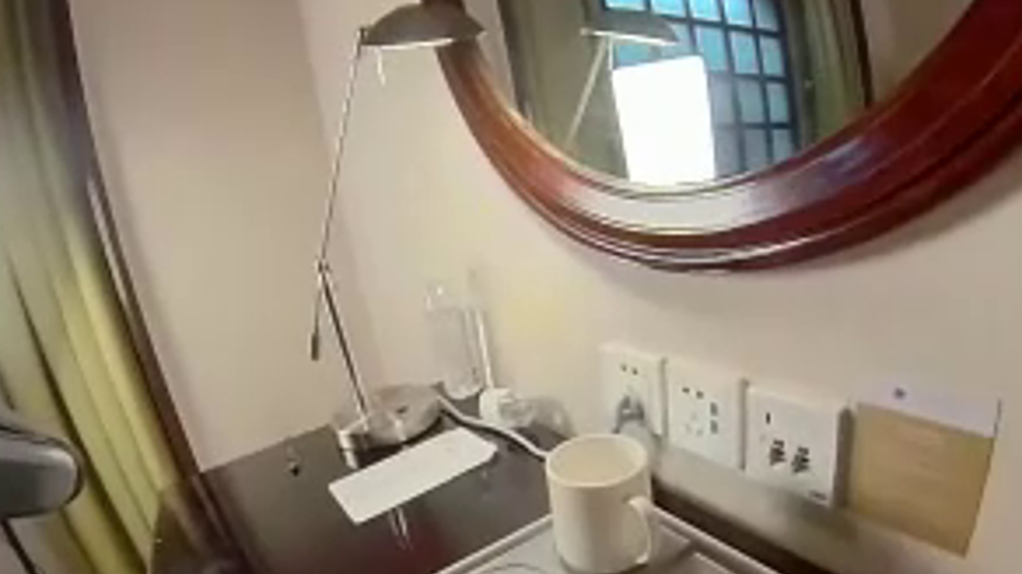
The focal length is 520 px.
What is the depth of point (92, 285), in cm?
115.6
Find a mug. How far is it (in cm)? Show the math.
Location: (603, 512)
Opposite edges: (549, 509), (650, 501)
Size in the image = √((650 − 549)² + (509 − 501)²) = 101 px
Real size ≈ 7.9 cm
Distance = focal length × real size ÷ size in the image = 520 × 7.9 ÷ 101 = 40.7 cm
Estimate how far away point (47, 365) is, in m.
1.207
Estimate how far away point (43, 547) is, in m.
1.321
